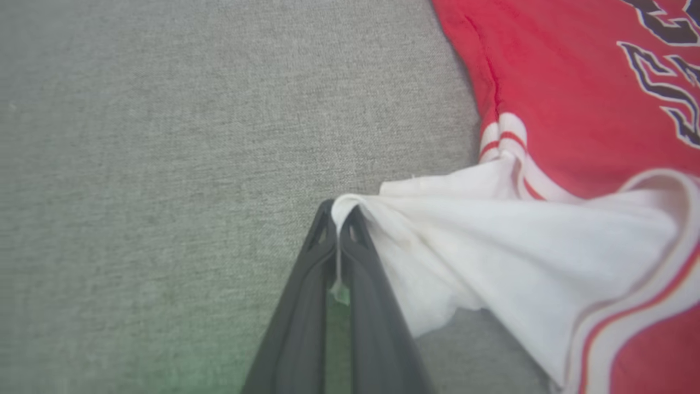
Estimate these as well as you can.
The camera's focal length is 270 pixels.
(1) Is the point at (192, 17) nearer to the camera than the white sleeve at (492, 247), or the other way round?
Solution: Closer: the white sleeve at (492, 247)
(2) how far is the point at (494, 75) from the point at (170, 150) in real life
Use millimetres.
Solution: 151 mm or so.
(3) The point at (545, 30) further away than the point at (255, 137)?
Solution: yes
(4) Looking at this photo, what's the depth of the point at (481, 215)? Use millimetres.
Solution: I'd estimate 94 mm.
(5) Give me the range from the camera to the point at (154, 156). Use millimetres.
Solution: 113 mm from the camera.
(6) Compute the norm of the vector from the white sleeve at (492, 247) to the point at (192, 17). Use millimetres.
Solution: approx 194 mm
